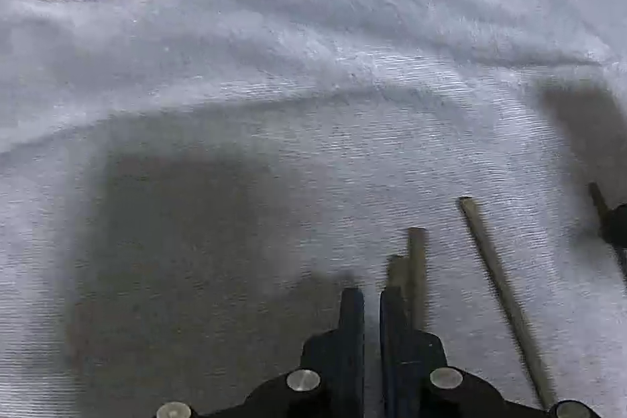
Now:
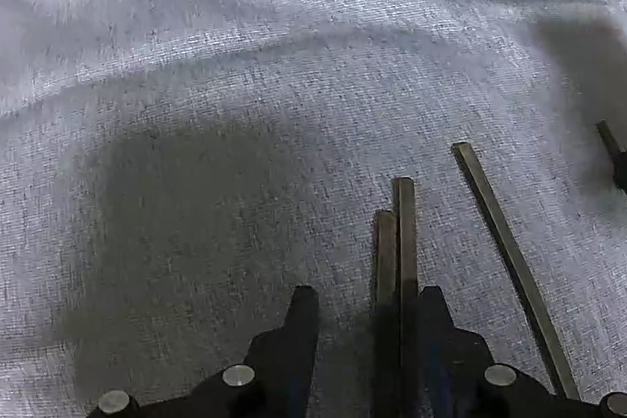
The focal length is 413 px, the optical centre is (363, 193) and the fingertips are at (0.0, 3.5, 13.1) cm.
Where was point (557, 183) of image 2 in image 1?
[549, 235]
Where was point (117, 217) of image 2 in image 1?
[143, 248]
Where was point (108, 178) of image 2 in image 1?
[140, 210]
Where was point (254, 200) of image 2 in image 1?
[275, 241]
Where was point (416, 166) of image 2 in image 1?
[425, 217]
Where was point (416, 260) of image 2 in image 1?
[423, 300]
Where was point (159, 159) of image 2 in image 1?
[189, 196]
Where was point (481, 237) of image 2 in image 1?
[480, 281]
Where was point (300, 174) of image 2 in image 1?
[320, 219]
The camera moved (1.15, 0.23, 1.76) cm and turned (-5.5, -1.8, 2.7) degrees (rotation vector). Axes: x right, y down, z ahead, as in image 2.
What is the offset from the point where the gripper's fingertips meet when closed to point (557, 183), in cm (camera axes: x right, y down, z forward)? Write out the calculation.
Same point in image 1: (549, 235)
Lens distortion: too large to triangulate
Depth by eye ≈ 16.2 cm
Right of the camera ≈ 8.2 cm
Down from the camera ≈ -0.4 cm
Offset = (right, down, depth) − fingertips = (8.2, -0.4, 16.2) − (0.0, 3.5, 13.1) = (8.2, -3.9, 3.1) cm
If I closed now, would that point be between the fingertips? no
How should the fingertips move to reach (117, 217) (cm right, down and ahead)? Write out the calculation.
Same point in image 1: (143, 248)
Lens distortion: too large to triangulate
Depth by eye ≈ 12.9 cm
Right of the camera ≈ -8.9 cm
Down from the camera ≈ 0.8 cm
Offset = (right, down, depth) − fingertips = (-8.9, 0.8, 12.9) − (0.0, 3.5, 13.1) = (-8.9, -2.7, -0.2) cm
If I closed now, would that point be between the fingertips? no
